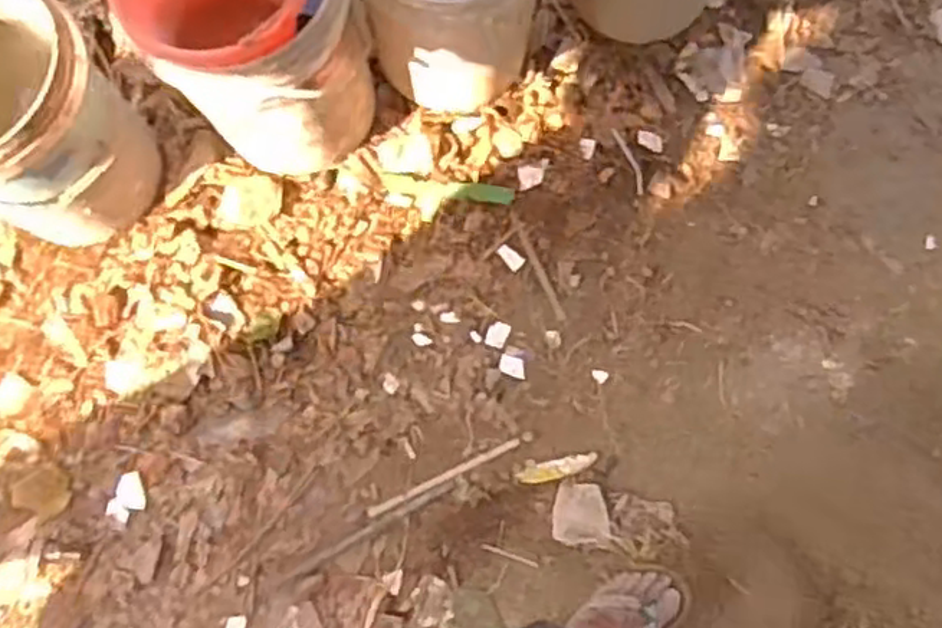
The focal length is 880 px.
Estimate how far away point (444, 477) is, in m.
1.361
